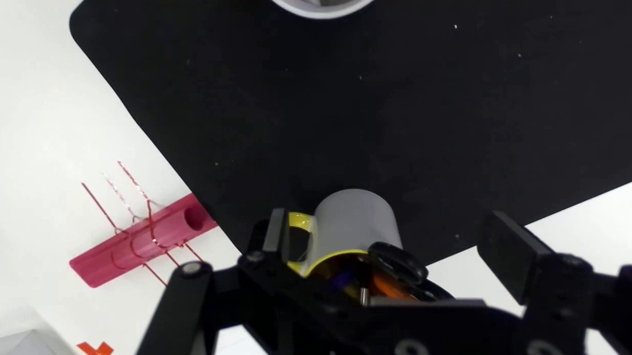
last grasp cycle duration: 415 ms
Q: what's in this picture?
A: A black gripper is over a grey-white mug with a yellow rim and handle lying on its side with things inside, next to a black mat on a white surface, with a pink tube wrapped in red strands to the left and part of a pale round object at the top.
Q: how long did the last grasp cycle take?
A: 415 ms
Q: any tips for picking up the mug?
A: It's on its side with things inside, so grip it gently and keep the opening from tipping down.
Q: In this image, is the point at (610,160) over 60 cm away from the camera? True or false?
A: False
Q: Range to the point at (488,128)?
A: The distance from the camera to the point at (488,128) is 29.6 cm.
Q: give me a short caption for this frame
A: A gripper over a tipped mug at the edge of a black mat.
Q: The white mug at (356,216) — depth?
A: The depth of the white mug at (356,216) is 28.3 cm.
